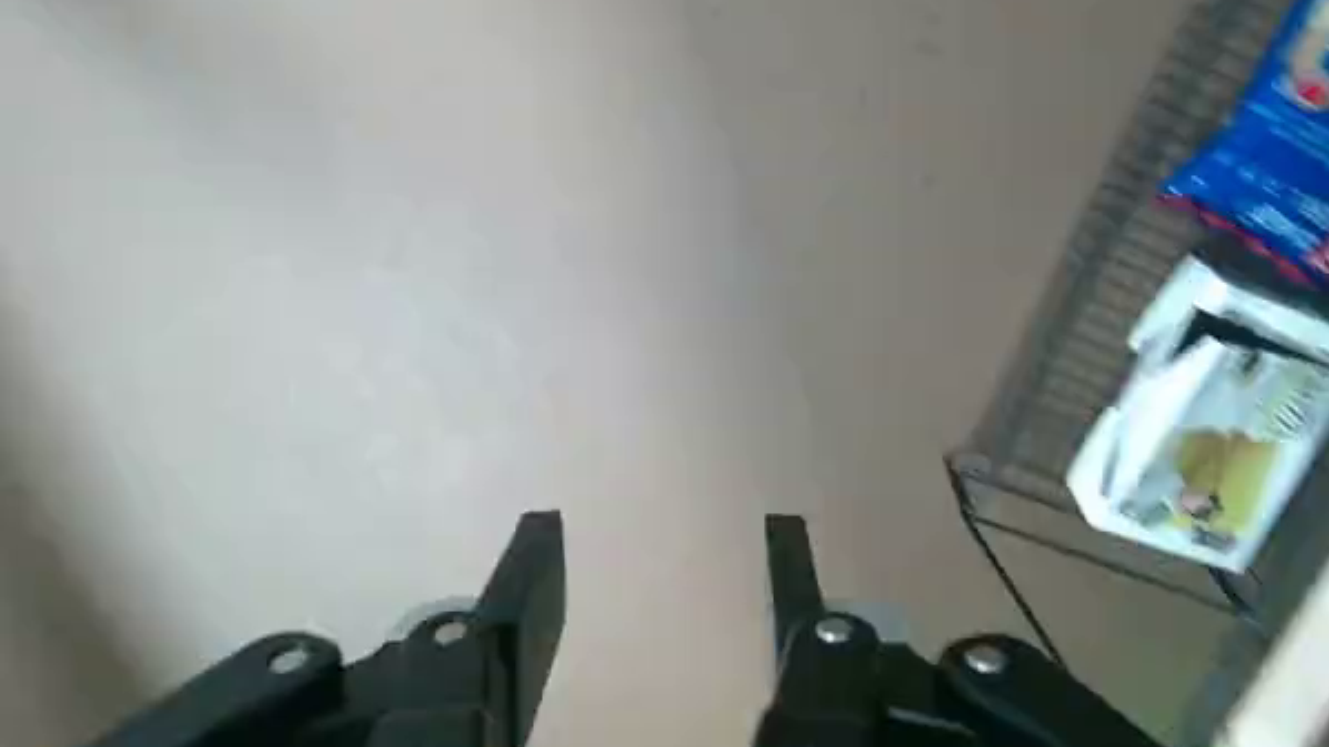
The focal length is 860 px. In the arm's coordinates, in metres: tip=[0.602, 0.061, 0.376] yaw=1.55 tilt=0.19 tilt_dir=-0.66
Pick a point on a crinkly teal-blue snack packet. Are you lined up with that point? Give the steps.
Crinkly teal-blue snack packet: pixel (1312, 163)
Going straight down, the gripper lands at: (772, 178)
Error right in the image: about 0.269 m
Error up in the image: about 0.020 m
Image right, in the arm's axes = (cos(yaw), sin(yaw)) = (cos(1.55), sin(1.55)) = (0.021, 1.000)
Image up, in the arm's axes = (-sin(yaw), cos(yaw)) = (-1.000, 0.021)
Move = error right * image right + error up * image up = 0.269 * (0.021, 1.000) + 0.020 * (-1.000, 0.021) = (-0.014, 0.269) m
Goal = tip + move = (0.602, 0.061) + (-0.014, 0.269) = (0.588, 0.330) m
Length of the move = sqrt((-0.014)^2 + 0.269^2) = 0.269 m
Lined up (within 0.02 m)? 0.269 >= 0.02, so no
